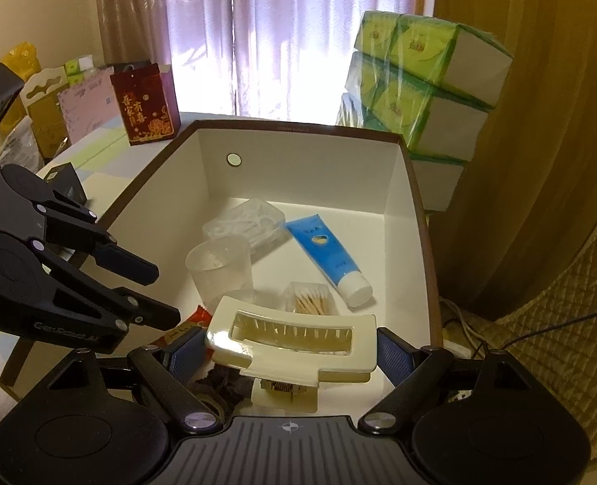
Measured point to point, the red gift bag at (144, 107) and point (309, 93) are 100.4 centimetres apart.
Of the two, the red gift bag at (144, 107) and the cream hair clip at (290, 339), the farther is the red gift bag.
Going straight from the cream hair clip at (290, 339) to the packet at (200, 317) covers 15.2 centimetres.
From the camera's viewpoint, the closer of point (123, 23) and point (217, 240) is point (217, 240).
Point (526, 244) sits 56.9 centimetres from the camera.
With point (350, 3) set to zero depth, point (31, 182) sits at -83.1 centimetres.
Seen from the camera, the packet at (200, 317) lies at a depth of 26.0 centimetres.
